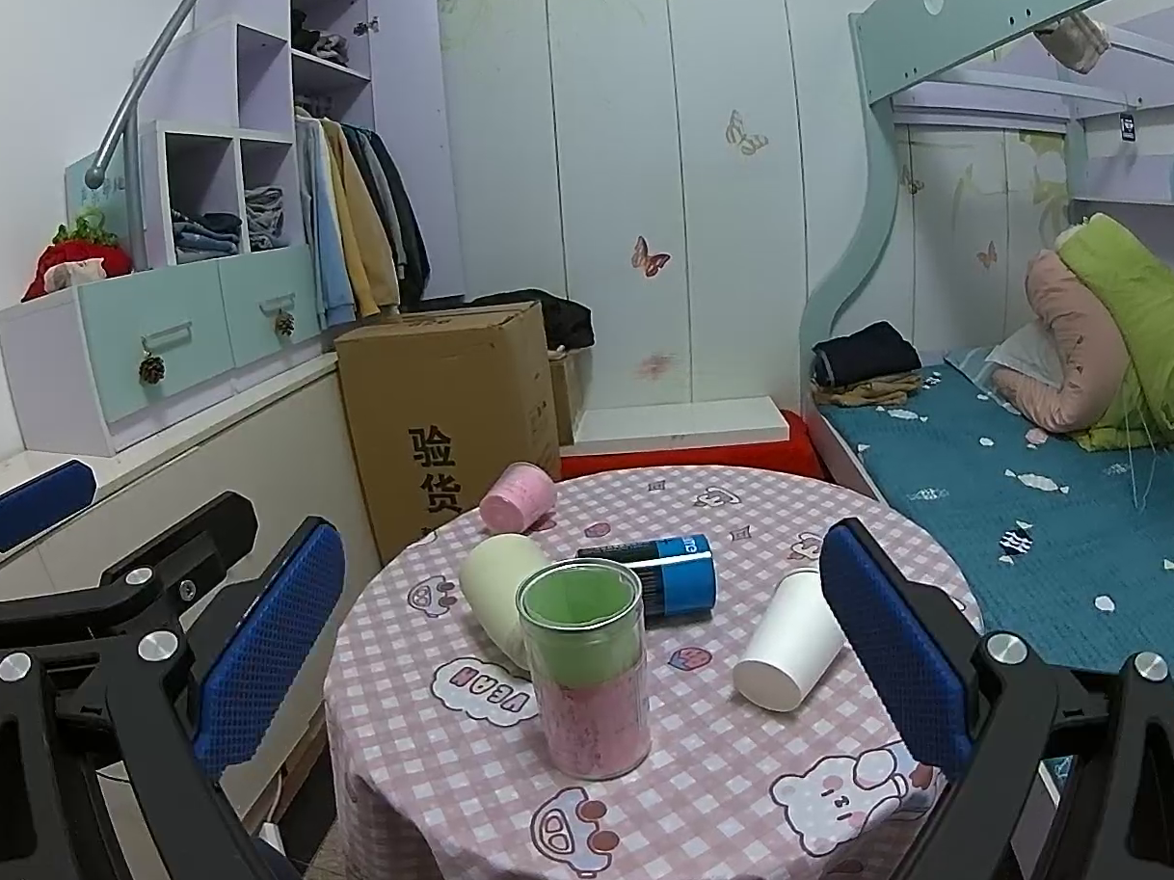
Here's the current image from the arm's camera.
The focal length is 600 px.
Which is nearest the camera out of the pink cup near (517, 498) and the dark blue can near (657, 573)?
When the pink cup near (517, 498) and the dark blue can near (657, 573) are compared by distance to the camera, the closer is the dark blue can.
Which is nearest the camera out of the cream cup near (494, 586) and the white paper cup near (787, 641)?
When the cream cup near (494, 586) and the white paper cup near (787, 641) are compared by distance to the camera, the closer is the white paper cup.
Which is nearest the camera out of the round table near (677, 837) and the cardboard box near (455, 413)?
When the round table near (677, 837) and the cardboard box near (455, 413) are compared by distance to the camera, the closer is the round table.
